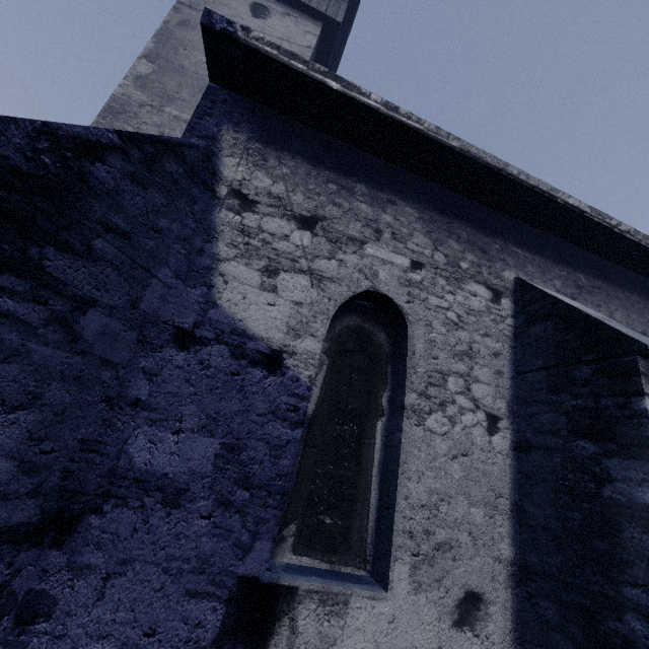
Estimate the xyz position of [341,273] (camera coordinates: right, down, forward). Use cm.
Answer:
(17, -53, 338)

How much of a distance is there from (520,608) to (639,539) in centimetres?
129

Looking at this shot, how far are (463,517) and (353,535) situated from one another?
1.04 m

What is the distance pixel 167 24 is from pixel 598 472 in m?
10.2

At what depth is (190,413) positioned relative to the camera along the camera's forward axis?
2.59 metres

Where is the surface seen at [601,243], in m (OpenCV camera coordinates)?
(3.79, -1.10, 4.43)

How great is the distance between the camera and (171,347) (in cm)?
269

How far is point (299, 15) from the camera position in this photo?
26.9ft

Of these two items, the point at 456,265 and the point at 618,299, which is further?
the point at 618,299

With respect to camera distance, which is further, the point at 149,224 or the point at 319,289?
the point at 319,289

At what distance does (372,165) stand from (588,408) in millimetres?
3360

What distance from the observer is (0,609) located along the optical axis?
1932mm

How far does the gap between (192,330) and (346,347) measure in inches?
61.5

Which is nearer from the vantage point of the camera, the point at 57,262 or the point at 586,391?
the point at 57,262

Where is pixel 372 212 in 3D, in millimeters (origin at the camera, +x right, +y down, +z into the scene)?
(555, -1291, 3738)

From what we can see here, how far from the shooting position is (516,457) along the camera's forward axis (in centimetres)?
335

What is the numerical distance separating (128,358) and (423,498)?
2.79 metres

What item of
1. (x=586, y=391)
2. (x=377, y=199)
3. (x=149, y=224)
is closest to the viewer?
(x=149, y=224)

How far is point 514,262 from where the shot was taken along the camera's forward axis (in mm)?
4188

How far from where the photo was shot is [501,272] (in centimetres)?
406

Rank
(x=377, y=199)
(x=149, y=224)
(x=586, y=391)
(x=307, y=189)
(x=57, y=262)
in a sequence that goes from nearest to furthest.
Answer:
(x=57, y=262)
(x=149, y=224)
(x=586, y=391)
(x=307, y=189)
(x=377, y=199)

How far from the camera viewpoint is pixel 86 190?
2.19 meters

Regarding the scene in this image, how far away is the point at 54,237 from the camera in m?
2.05
